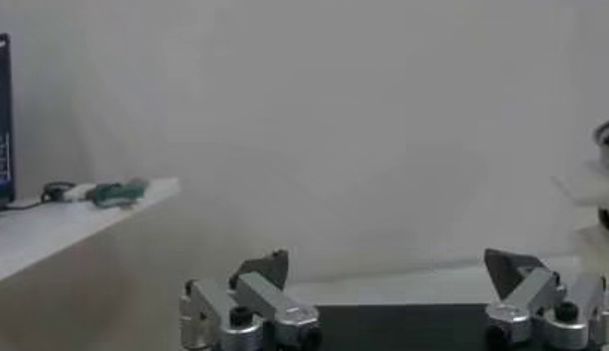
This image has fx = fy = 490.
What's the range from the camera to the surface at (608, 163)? Maybe 0.354m.
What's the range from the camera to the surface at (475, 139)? Maybe 0.671m.
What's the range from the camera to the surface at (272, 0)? Maybe 0.700m.
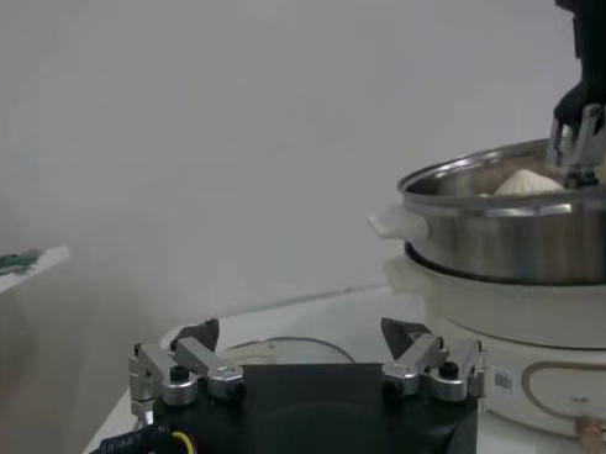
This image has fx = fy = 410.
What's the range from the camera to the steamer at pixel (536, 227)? Maybe 0.304m.
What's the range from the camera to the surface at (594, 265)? Maybe 0.296m.
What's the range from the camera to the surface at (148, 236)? Maybe 0.735m.
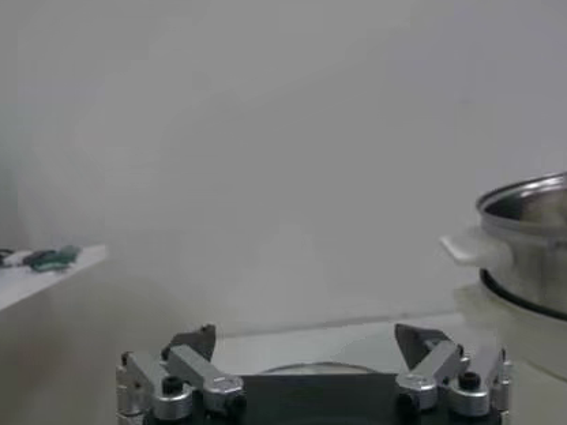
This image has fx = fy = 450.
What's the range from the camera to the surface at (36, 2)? Maybe 0.722m.
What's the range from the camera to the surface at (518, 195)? Maybe 0.498m.
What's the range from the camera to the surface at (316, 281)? Maybe 0.751m.
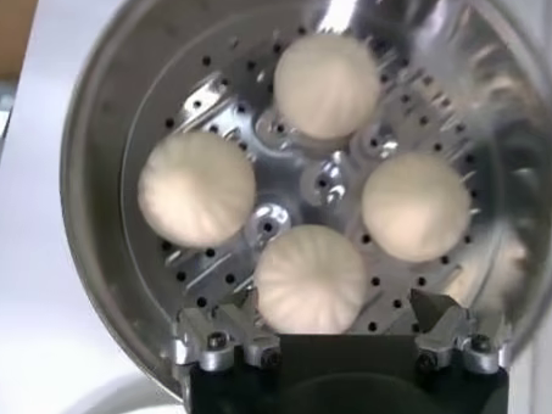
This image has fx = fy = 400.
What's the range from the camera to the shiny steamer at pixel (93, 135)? Maybe 0.238m.
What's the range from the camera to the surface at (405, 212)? Maybe 0.255m.
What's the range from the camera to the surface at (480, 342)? Maybe 0.149m.
